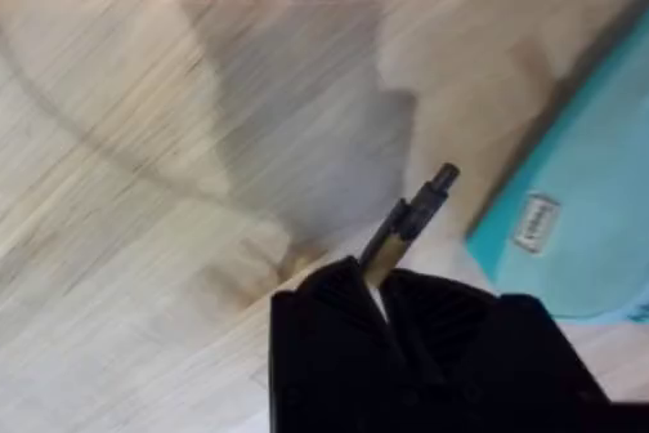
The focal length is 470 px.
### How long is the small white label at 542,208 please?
33 mm

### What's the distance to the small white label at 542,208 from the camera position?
264 mm

